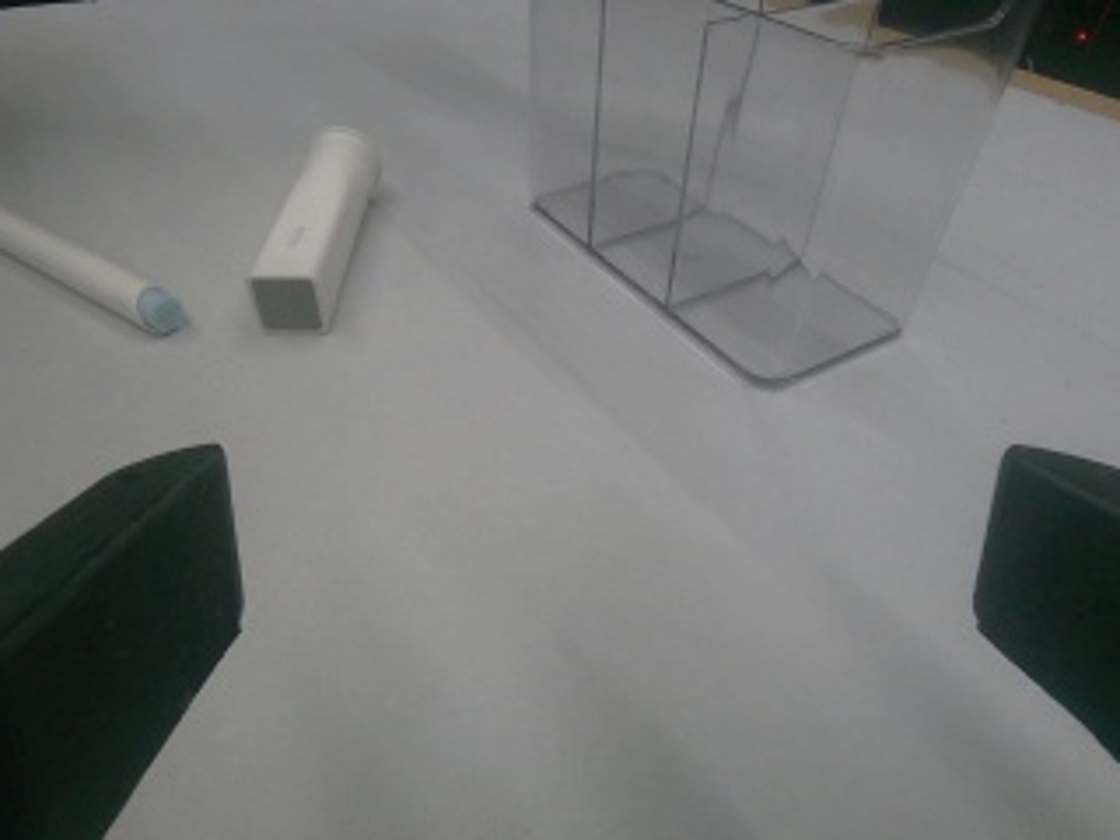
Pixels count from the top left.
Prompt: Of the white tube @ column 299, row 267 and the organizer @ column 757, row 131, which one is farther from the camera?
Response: the white tube

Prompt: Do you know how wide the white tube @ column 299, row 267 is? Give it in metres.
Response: 0.022 metres

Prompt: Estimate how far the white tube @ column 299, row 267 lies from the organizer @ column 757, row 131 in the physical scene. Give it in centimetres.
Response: 12.2 centimetres

